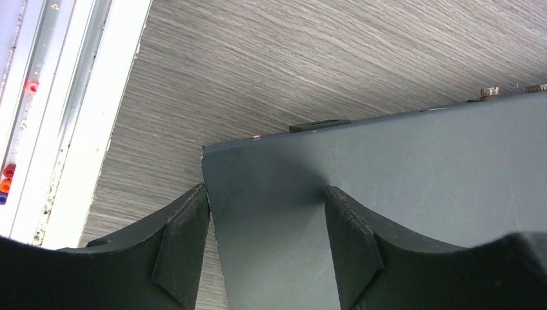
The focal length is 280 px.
**Estimate depth: the point at (489, 185). Measure in centimeters.**
17.9

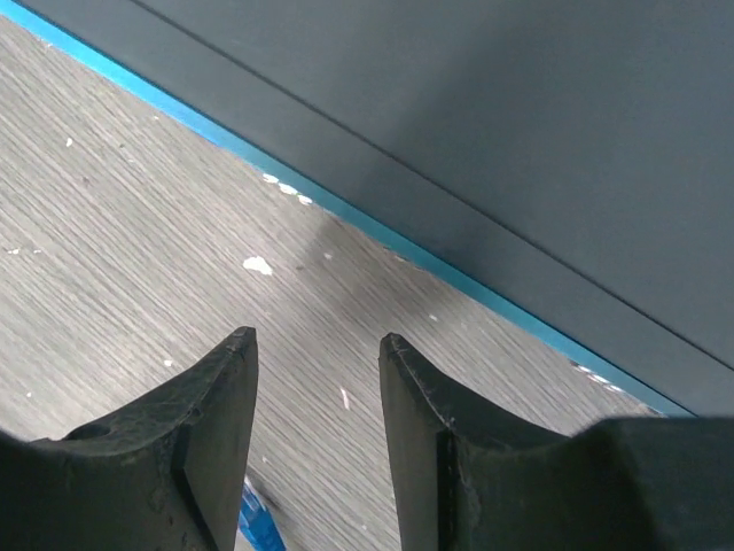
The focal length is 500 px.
**Estimate depth: the point at (228, 95). Measure in centimeters.**
12.2

